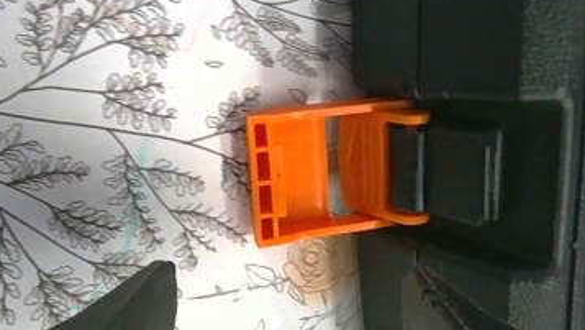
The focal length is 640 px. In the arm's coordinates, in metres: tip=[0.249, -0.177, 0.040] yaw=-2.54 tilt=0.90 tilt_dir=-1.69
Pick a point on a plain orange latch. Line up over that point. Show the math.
Plain orange latch: at (289, 142)
Where the gripper would land: (213, 243)
Error right in the picture ~ 0.024 m
Error up in the picture ~ 0.026 m
Picture right, in the arm's axes = (cos(yaw), sin(yaw)) = (cos(-2.54), sin(-2.54)) = (-0.824, -0.566)
Picture up, in the arm's axes = (-sin(yaw), cos(yaw)) = (0.566, -0.824)
Move = error right * picture right + error up * picture up = 0.024 * (-0.824, -0.566) + 0.026 * (0.566, -0.824) = (-0.005, -0.035) m
Goal = tip + move = (0.249, -0.177) + (-0.005, -0.035) = (0.244, -0.212) m
Distance to move = sqrt((-0.005)**2 + (-0.035)**2) = 0.035 m
Already lined up (within 0.02 m)? 0.035 >= 0.02, so no
